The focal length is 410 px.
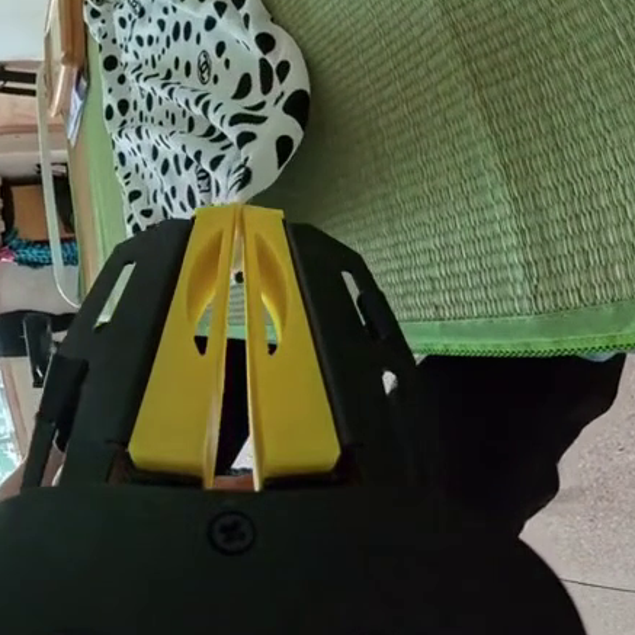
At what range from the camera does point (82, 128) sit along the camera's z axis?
0.84 m

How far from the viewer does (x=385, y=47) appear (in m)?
0.20

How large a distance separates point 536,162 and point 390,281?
0.10 meters

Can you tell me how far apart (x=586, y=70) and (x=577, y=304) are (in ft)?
0.31

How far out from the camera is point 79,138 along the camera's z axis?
88.4 cm

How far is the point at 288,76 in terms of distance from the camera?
0.25m

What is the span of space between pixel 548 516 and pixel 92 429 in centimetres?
100.4

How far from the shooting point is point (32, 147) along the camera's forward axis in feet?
5.92

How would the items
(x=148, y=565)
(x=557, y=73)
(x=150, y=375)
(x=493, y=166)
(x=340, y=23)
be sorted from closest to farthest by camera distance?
(x=148, y=565), (x=150, y=375), (x=557, y=73), (x=493, y=166), (x=340, y=23)

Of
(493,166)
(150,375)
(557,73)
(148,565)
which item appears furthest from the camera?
(493,166)

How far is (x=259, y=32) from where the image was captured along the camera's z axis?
0.842 feet

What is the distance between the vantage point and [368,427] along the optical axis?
7.3cm

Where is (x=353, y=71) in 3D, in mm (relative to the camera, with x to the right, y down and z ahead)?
(27, -145, 217)

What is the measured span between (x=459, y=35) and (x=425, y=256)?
0.11m

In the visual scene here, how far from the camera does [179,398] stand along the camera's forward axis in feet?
0.23

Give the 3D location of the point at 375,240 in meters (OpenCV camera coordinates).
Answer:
(0.035, -0.044, 0.238)

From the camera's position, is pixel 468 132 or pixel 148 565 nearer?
pixel 148 565

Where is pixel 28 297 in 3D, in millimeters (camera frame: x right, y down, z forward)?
(-2225, -59, 2664)

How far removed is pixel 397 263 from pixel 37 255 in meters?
2.85

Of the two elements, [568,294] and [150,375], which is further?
[568,294]

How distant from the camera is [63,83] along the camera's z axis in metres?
0.74

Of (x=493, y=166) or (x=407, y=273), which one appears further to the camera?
(x=407, y=273)
